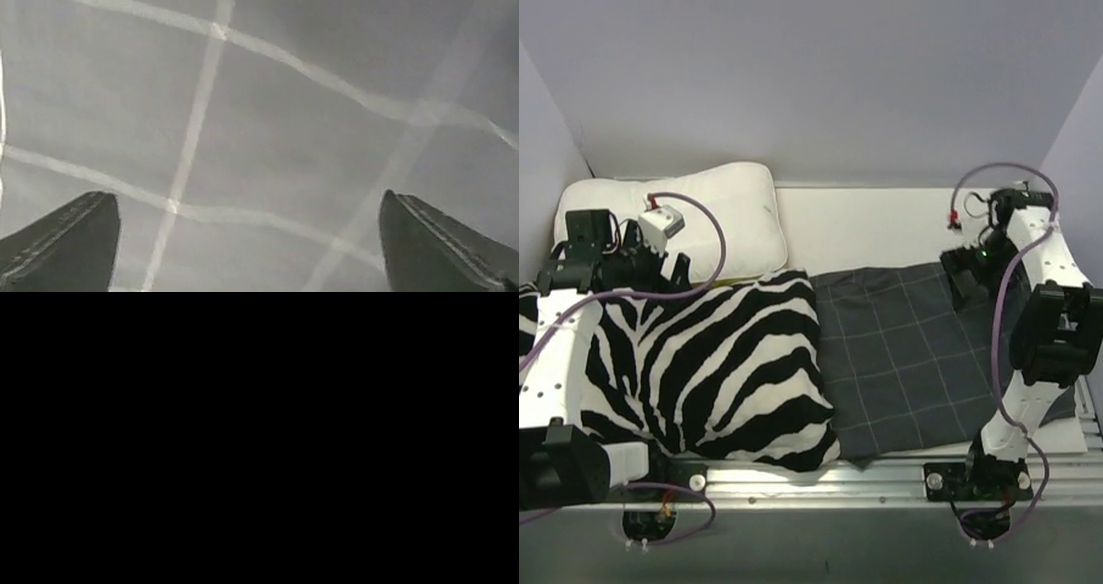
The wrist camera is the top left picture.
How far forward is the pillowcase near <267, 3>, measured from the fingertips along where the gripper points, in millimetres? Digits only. 77
